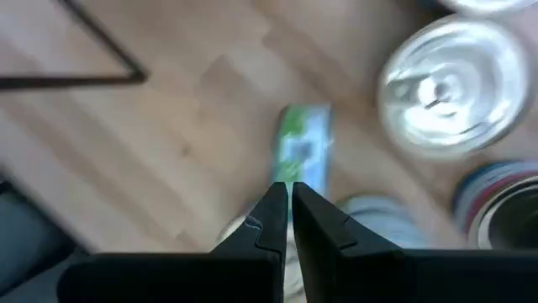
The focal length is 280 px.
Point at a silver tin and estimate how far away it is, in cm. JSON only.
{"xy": [455, 81], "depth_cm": 16.4}
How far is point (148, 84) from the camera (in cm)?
24.7
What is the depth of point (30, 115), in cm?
28.2
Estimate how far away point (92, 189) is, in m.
0.292
